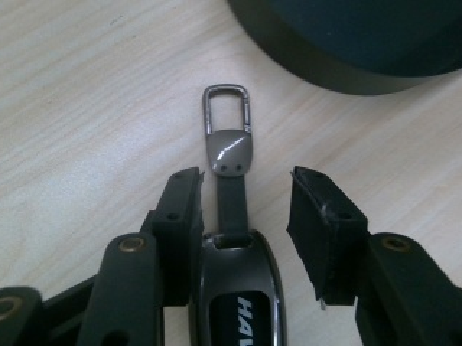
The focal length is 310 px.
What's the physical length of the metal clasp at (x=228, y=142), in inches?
Around 1.7 inches long.
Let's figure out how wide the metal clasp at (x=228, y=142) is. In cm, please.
2.0 centimetres
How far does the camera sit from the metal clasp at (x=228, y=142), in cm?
14.0 centimetres.
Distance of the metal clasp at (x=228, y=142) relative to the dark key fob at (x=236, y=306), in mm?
68 millimetres
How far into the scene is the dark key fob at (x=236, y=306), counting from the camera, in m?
Around 0.116 metres.
